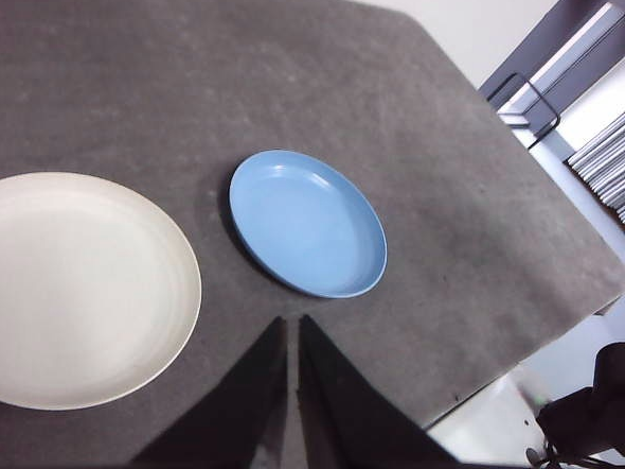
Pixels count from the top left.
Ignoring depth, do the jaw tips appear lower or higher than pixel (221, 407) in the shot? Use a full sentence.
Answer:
The jaw tips are higher in the shot.
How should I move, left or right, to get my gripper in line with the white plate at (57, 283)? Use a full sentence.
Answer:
To center on the white plate at (57, 283), the arm must translate left.
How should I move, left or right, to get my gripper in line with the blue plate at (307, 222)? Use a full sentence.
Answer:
To center on the blue plate at (307, 222), the arm must translate right.
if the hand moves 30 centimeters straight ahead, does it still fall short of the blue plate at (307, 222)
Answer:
Yes.
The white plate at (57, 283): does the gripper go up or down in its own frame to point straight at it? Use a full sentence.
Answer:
In the gripper frame, pointing straight at the white plate at (57, 283) requires the gripper to move down.
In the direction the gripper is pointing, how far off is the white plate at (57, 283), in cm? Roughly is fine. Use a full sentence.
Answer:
The forward offset of the white plate at (57, 283) from the gripper's fingertips along the approach axis is 24 centimeters.
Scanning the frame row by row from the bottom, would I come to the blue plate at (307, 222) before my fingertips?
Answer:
No.
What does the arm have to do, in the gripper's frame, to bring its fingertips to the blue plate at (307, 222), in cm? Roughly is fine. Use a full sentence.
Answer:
In the gripper frame, the offset from the fingertips to the blue plate at (307, 222) is 1 centimeter right, 13 centimeters down and 41 centimeters forward.
